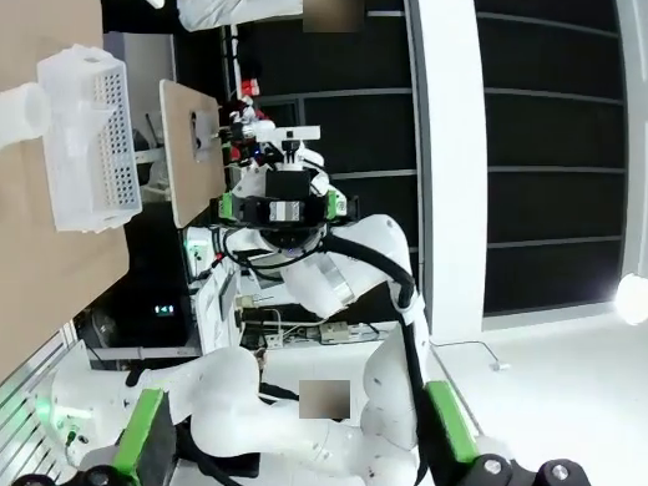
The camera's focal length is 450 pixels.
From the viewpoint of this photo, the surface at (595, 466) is 244 centimetres away.
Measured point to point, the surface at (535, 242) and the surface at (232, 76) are 359 centimetres apart.
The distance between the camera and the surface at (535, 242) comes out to 468 centimetres.
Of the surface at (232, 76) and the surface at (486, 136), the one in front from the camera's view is the surface at (232, 76).
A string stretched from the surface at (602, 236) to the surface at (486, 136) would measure 199 centimetres.
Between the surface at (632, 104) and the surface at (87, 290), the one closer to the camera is the surface at (87, 290).
